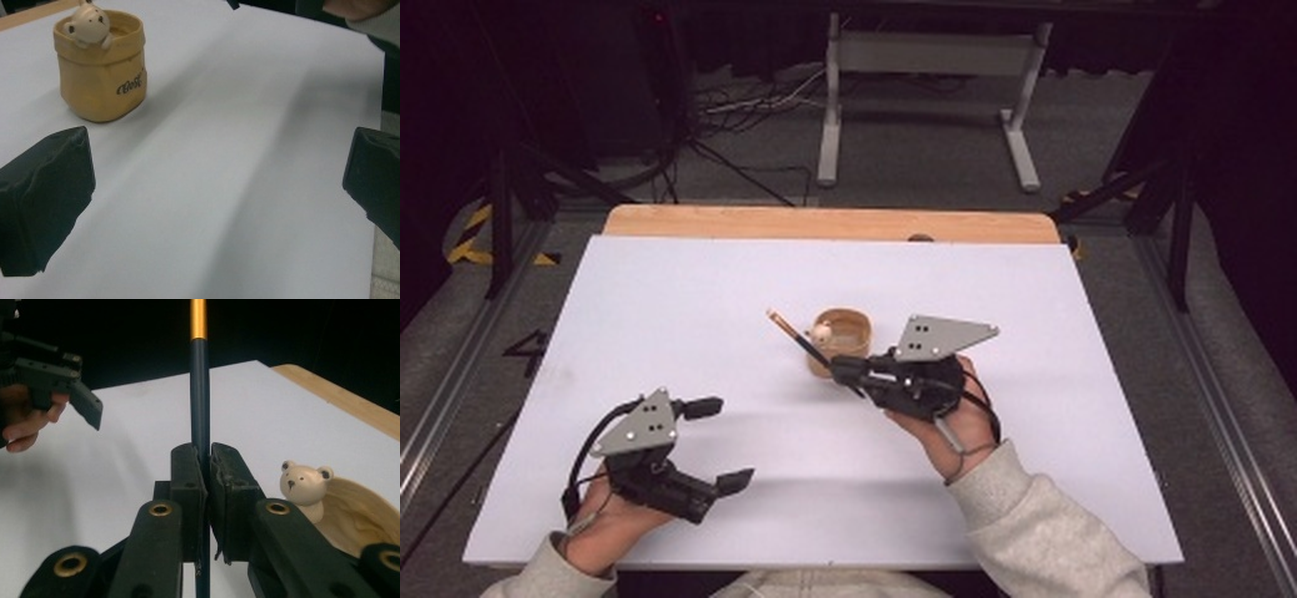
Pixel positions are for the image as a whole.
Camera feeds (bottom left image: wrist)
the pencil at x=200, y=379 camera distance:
97 millimetres
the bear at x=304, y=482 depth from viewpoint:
170 millimetres
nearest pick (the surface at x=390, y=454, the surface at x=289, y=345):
The surface at x=390, y=454
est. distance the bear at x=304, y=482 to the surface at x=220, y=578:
109 millimetres
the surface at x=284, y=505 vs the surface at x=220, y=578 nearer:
The surface at x=284, y=505
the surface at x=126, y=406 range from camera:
427 millimetres
